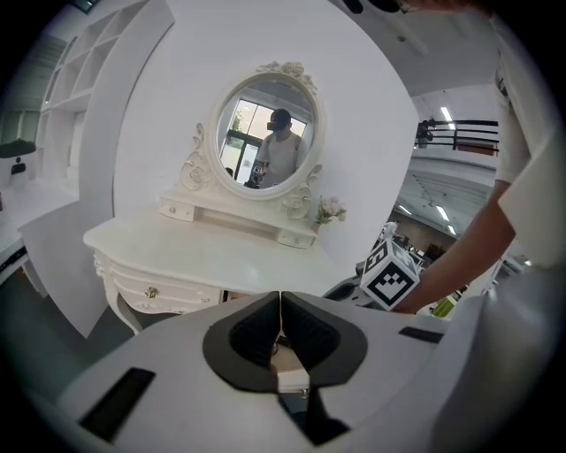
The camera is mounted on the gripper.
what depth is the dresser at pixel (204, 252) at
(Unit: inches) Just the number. 15
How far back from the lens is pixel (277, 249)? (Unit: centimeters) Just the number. 55
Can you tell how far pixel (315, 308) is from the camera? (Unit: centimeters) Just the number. 8
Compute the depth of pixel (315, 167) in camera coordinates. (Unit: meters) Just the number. 0.62
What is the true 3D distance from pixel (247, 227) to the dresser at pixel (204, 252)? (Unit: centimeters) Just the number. 28
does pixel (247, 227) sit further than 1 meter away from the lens no
